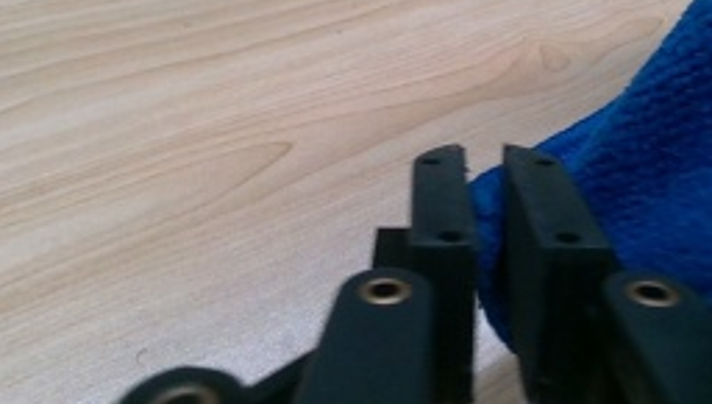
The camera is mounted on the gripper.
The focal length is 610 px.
Operator: The surface at (365, 310) is how far from the camera? Use centimetres. Round it. Don't use digits.
Robot: Seven centimetres
Operator: From the surface at (51, 23), how far is the surface at (602, 352)? Use centimetres. Round it. Don't use digits.
Robot: Twenty-three centimetres
Operator: How far apart, point to point, are the surface at (460, 380) and the surface at (226, 224)? Use centimetres. Round it. Don't use digits.
Robot: Eleven centimetres
Operator: Estimate the real-world distance between the surface at (638, 327) and the surface at (365, 310). Use centimetres. Round it. Don't use digits.
Robot: Three centimetres
Operator: How far is the surface at (460, 380) from where the picture was taken? Use centimetres. Round it. Don't use digits.
Robot: Eight centimetres
